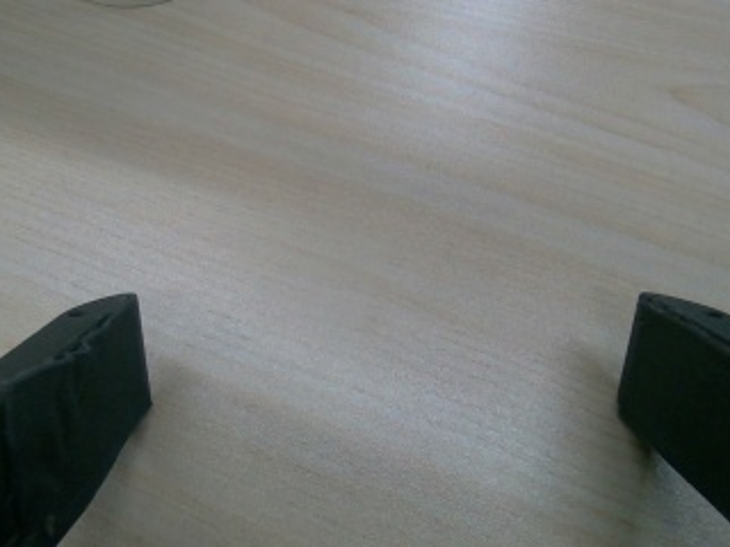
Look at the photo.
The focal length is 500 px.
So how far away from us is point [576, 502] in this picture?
roughly 9.6 cm
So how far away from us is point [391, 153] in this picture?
roughly 13.0 cm
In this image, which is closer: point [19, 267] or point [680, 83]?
point [19, 267]
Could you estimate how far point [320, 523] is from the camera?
roughly 9.1 cm
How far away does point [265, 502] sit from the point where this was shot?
roughly 9.2 cm
